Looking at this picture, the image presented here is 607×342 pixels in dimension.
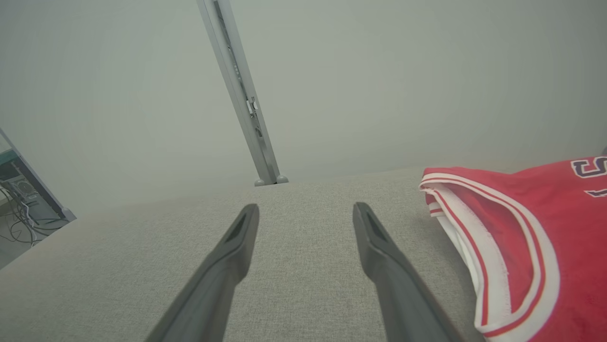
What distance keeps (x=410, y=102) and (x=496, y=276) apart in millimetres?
404

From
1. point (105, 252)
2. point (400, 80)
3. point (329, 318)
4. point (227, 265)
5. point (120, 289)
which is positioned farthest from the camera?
point (400, 80)

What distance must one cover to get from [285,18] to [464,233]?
0.45 metres

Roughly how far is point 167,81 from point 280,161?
0.998 feet

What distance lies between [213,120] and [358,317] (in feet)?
1.60

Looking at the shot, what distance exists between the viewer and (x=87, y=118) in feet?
1.87

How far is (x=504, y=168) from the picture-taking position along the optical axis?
0.35 metres

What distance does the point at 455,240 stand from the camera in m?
0.21

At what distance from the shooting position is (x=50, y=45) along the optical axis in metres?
0.48

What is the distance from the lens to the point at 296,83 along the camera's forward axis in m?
0.49

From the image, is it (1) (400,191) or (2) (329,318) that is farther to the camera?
(1) (400,191)

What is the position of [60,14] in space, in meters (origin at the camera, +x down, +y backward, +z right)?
(-0.317, -0.448, -0.493)

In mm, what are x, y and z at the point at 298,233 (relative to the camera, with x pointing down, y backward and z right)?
(83, -304, -4)

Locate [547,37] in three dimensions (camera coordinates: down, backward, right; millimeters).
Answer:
(-251, -416, 466)

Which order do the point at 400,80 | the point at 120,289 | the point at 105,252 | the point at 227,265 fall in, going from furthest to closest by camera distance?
the point at 400,80 > the point at 105,252 > the point at 120,289 > the point at 227,265

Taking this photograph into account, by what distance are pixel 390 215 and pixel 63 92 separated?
75.9 cm

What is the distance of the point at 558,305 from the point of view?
0.455ft

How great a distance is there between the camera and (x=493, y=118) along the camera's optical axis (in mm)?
503

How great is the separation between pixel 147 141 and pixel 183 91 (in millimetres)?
182

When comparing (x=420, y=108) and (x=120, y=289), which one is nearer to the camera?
(x=120, y=289)

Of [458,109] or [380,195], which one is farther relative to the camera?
[458,109]

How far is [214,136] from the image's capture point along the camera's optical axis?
0.56 m

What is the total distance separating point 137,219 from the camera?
467mm
